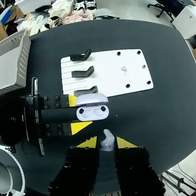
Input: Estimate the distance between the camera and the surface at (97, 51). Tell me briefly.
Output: 353 mm, roughly.
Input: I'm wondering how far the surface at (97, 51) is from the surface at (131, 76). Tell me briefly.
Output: I get 147 mm.
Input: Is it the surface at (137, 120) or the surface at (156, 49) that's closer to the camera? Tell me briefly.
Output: The surface at (137, 120) is nearer the lens.
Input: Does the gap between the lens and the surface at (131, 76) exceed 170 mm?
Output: Yes.
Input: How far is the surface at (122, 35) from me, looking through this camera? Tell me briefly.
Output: 372 mm.
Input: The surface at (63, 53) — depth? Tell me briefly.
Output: 347 mm.
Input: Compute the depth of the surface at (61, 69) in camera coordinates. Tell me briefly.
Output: 328 mm or so.
